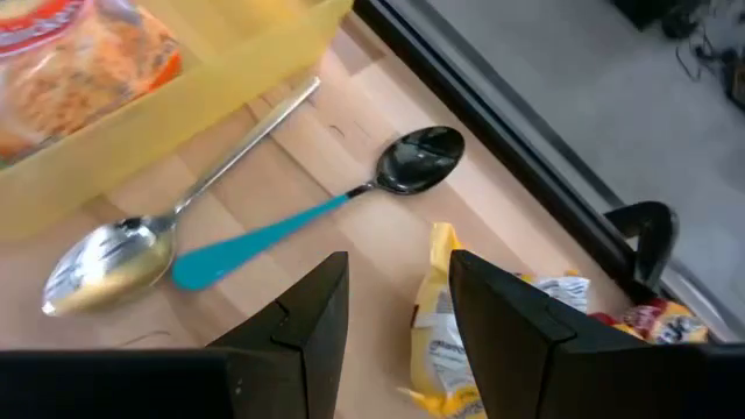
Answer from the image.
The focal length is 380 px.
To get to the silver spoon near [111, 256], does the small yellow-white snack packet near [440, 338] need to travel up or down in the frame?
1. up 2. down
1.
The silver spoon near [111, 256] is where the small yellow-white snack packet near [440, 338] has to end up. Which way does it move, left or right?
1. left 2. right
1.
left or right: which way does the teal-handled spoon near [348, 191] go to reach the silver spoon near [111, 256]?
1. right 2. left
2.
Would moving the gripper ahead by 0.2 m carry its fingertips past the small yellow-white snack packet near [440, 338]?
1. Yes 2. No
1.
